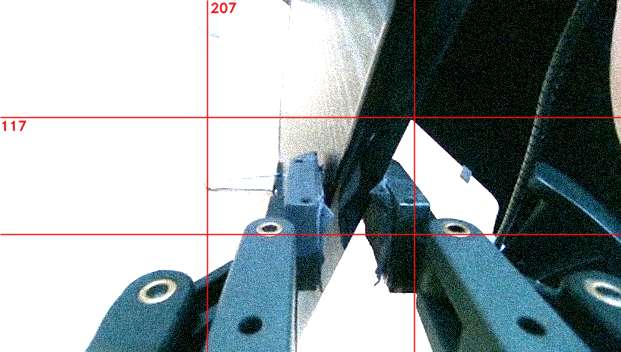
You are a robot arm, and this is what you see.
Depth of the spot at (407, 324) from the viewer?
31.4 cm.
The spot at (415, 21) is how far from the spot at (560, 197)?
47.0 cm.
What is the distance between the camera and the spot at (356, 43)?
8.3 cm.
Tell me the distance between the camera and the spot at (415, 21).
6.3 cm.
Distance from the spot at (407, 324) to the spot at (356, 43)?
30.6 cm.
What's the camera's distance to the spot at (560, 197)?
41.4 cm.
